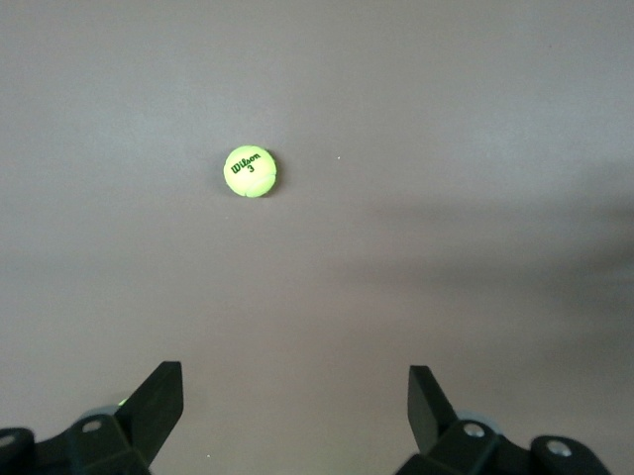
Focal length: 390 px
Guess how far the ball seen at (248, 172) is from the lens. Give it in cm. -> Approximately 49 cm.
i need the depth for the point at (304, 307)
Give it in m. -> Its depth is about 0.59 m.
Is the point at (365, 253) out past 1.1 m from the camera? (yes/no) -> no
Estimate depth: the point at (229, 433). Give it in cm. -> It's about 63 cm away.
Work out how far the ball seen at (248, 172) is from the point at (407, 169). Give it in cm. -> They're about 23 cm apart.
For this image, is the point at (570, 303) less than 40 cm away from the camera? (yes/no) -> no
